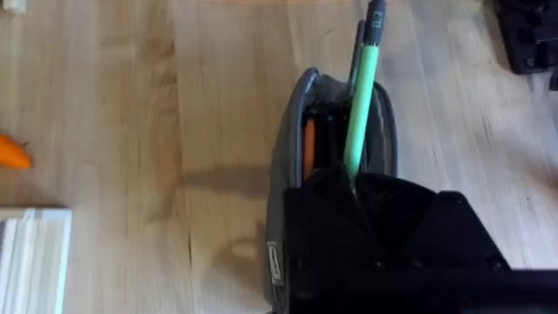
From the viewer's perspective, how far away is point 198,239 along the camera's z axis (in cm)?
33.3

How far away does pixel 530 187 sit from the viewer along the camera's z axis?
1.116 feet

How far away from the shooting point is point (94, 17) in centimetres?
38.6

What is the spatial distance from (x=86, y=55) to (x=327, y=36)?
28.6 centimetres

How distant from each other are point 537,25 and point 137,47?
17.98 inches

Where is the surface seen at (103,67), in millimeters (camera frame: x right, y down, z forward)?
(-203, -109, 373)

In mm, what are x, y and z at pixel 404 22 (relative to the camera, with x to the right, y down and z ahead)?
(152, -165, 379)

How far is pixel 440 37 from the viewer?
374 mm

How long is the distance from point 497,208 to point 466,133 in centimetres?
8.7

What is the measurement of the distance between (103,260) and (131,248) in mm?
31

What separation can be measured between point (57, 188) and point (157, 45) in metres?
0.196

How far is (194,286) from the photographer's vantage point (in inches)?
12.75

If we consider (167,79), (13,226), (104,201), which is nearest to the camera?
(13,226)

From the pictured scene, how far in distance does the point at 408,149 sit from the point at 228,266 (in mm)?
230

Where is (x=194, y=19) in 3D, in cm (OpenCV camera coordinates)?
(-9.8, -17.0, 38.3)

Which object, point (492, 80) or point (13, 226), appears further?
point (492, 80)

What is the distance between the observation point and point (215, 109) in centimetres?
36.0

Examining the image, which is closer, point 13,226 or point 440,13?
point 13,226

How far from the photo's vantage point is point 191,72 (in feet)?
1.212

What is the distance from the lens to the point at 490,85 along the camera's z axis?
36.2 cm

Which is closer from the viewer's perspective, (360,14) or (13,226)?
(13,226)

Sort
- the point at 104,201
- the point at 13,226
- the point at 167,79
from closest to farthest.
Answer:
1. the point at 13,226
2. the point at 104,201
3. the point at 167,79

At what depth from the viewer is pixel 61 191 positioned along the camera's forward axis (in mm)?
345
